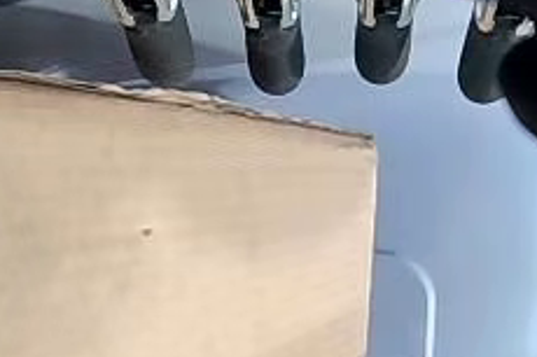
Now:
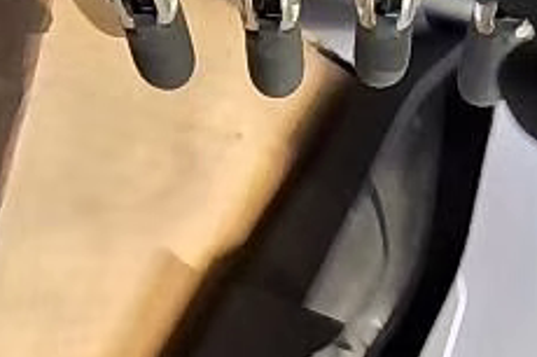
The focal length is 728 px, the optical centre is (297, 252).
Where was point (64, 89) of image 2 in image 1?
out of view
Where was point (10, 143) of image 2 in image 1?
out of view
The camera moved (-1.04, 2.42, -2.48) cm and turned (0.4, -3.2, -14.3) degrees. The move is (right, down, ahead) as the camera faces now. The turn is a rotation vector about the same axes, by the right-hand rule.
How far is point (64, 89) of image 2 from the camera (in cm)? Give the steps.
Same point in image 1: out of view, so can't triangulate
Depth by eye: about 16.9 cm
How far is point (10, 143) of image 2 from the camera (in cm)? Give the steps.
Same point in image 1: out of view, so can't triangulate
Depth by eye: about 16.6 cm
